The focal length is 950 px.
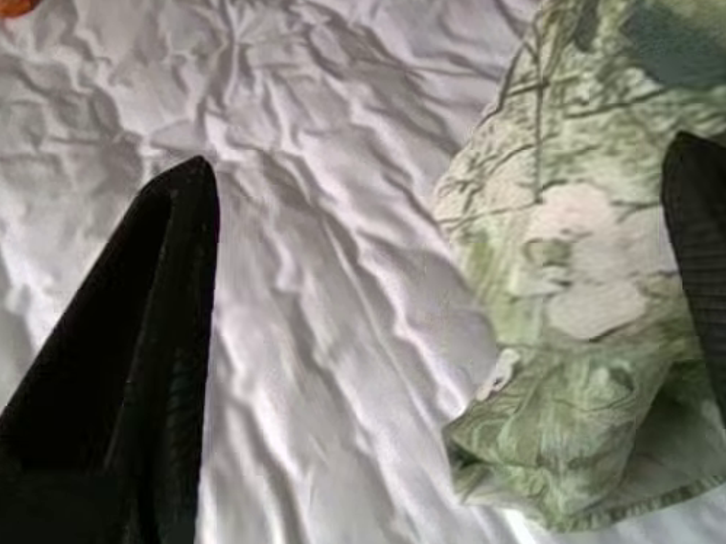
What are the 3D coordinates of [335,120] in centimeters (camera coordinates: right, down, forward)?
(-2.5, -13.0, 78.6)

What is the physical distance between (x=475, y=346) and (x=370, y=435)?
105 millimetres

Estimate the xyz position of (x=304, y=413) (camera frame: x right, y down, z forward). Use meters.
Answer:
(-0.041, 0.097, 0.649)

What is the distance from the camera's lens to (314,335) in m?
0.682

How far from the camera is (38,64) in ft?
2.654

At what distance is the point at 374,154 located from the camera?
769mm

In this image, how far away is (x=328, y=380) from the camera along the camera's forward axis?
2.176ft

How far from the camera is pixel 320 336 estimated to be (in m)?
0.681

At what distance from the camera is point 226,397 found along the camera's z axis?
65.4 cm

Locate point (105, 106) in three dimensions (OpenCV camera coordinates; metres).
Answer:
(-0.221, -0.142, 0.787)

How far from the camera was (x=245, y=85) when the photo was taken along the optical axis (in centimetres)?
80.8

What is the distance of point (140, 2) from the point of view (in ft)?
2.806

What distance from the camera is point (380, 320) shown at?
693 mm
